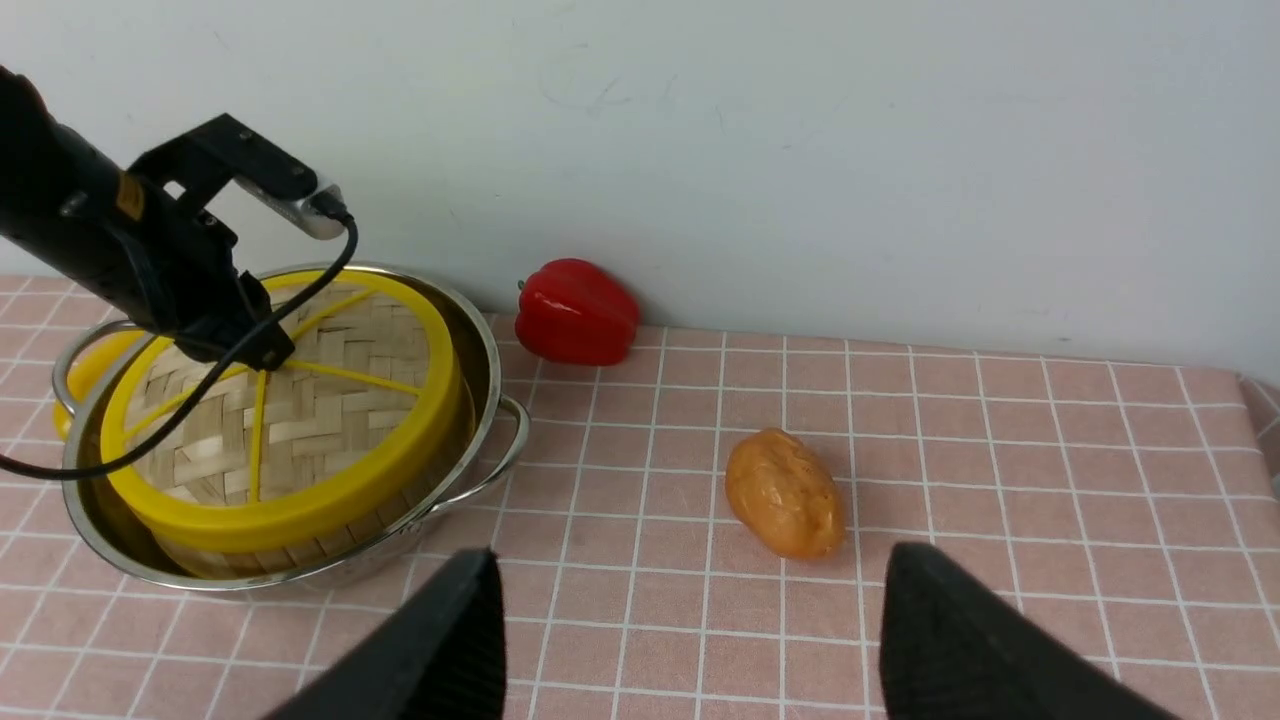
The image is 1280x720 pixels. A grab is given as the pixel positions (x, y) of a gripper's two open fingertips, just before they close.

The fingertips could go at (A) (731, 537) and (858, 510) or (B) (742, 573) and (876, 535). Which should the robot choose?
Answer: A

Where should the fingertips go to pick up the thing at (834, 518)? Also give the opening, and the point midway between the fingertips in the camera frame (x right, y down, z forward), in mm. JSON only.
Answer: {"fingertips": [[717, 519], [843, 478]], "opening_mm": 88, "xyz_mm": [79, 79, 584]}

